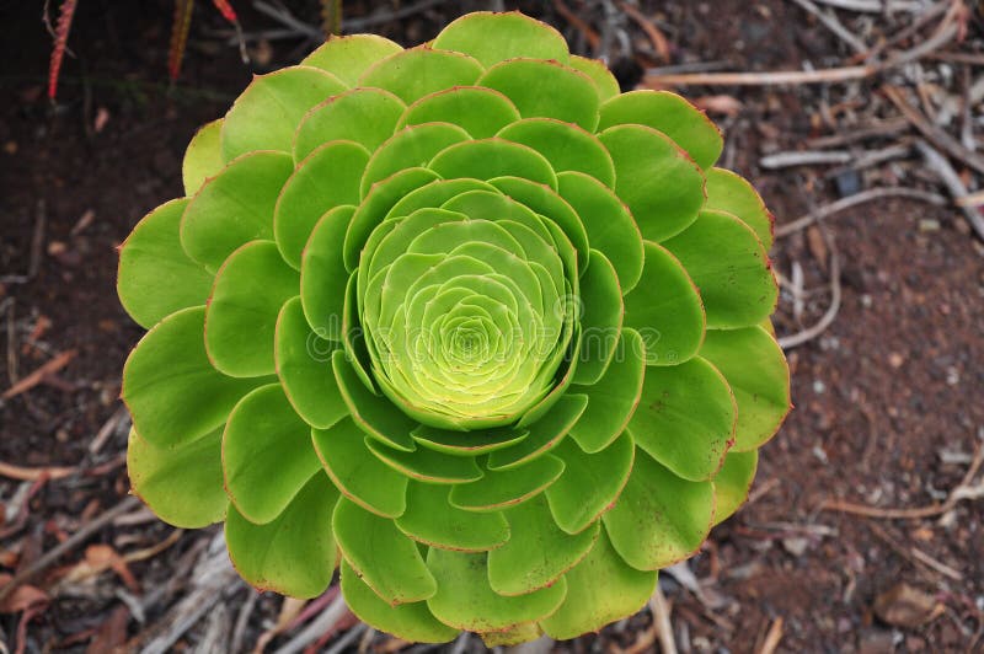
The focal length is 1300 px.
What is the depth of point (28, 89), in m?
0.759
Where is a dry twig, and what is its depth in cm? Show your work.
Pixel: (855, 203)
Endpoints: (776, 228), (944, 197)
Apparent size = √((944 - 776)² + (228 - 197)²) = 171 px
True size ≈ 10.6 cm
Depth = focal length × true size / apparent size = 1300 × 10.6 / 171 = 80.6 cm
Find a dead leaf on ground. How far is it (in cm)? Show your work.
Pixel: (102, 564)
Endpoints: (73, 566), (132, 573)
Apparent size = √((132 - 73)² + (573 - 566)²) = 59 px
True size ≈ 3.2 cm
Depth = focal length × true size / apparent size = 1300 × 3.2 / 59 = 70.5 cm
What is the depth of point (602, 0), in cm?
81.6
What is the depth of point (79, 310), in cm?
73.9
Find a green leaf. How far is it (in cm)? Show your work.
Pixel: (178, 382)
Endpoints: (174, 314), (182, 444)
Apparent size = √((182 - 174)² + (444 - 314)²) = 130 px
True size ≈ 5.0 cm
Depth = focal length × true size / apparent size = 1300 × 5.0 / 130 = 50.0 cm
